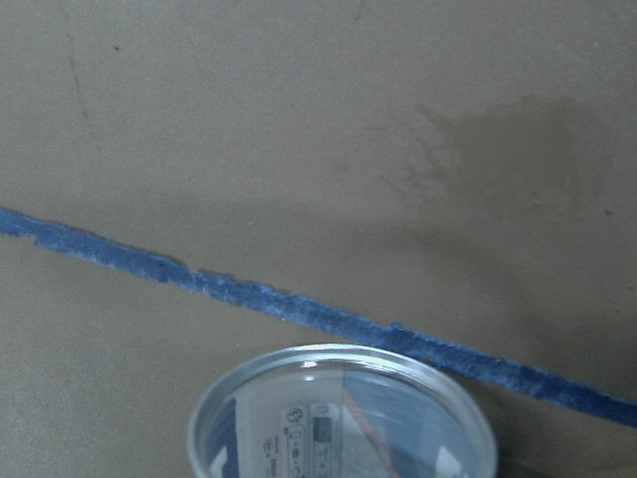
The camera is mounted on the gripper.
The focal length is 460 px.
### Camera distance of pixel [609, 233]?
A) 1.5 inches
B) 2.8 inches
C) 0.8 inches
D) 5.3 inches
D) 5.3 inches

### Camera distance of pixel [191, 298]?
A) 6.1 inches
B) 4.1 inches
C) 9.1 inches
A) 6.1 inches

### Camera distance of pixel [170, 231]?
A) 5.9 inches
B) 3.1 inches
A) 5.9 inches

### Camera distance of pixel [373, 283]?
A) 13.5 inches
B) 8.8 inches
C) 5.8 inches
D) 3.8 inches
C) 5.8 inches

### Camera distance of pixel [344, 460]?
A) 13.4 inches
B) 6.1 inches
B) 6.1 inches

